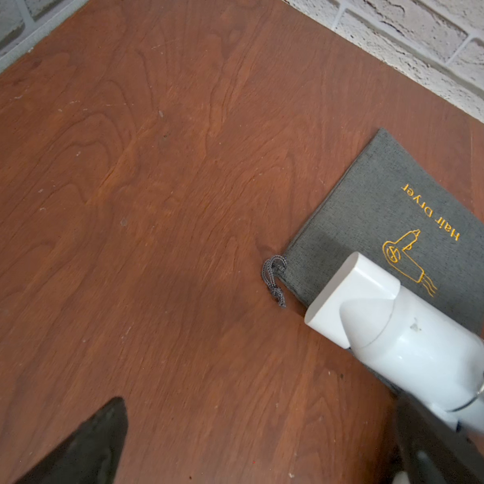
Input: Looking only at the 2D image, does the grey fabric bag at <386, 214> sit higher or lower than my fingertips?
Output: In the 2D image, the grey fabric bag at <386, 214> appears higher than the fingertips.
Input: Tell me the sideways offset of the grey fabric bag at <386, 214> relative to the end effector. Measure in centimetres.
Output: Something like 14.0 cm to the right.
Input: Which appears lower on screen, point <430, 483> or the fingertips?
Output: In the frame, point <430, 483> appears lower than the fingertips.
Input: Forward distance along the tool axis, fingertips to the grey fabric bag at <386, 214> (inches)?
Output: Close to 9.0 in.
